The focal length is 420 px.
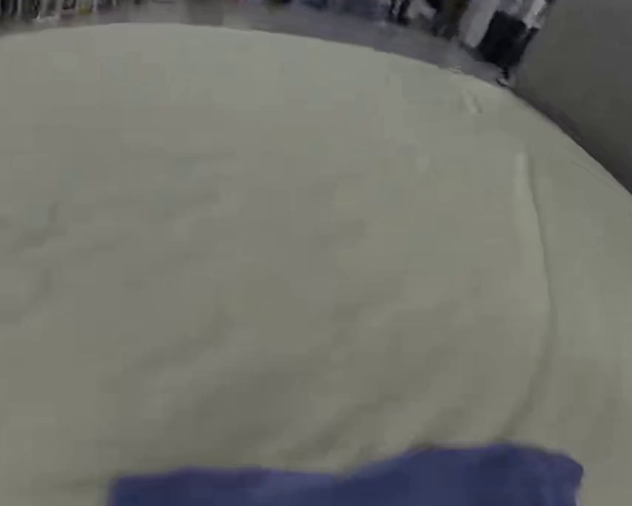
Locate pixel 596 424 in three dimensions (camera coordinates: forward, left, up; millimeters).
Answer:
(273, -231, -140)

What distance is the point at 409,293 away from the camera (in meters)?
0.36

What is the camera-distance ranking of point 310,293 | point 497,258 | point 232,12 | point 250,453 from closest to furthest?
1. point 250,453
2. point 310,293
3. point 497,258
4. point 232,12

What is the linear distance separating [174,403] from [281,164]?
33.0cm

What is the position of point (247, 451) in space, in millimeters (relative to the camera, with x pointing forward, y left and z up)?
(230, 46, -112)

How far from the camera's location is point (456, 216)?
0.49m

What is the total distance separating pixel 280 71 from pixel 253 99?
0.20m

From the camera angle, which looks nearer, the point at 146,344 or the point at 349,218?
the point at 146,344

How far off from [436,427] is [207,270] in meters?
0.22

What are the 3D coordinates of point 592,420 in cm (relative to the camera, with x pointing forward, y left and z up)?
(27.6, -22.8, -13.7)

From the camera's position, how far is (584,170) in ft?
2.69

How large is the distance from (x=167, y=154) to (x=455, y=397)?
418 millimetres

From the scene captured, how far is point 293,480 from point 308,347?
0.343ft

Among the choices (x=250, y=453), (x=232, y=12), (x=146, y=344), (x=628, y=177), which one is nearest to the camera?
(x=250, y=453)

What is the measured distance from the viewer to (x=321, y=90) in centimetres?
78.7

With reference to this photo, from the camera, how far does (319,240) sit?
40.3cm

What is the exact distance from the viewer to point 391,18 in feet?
20.95

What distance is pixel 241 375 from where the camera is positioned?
27.3 centimetres

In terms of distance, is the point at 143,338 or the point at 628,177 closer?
the point at 143,338

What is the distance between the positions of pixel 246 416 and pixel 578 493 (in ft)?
0.79

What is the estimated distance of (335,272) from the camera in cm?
37.1

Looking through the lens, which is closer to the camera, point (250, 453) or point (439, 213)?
point (250, 453)

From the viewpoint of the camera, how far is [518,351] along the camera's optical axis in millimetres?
329
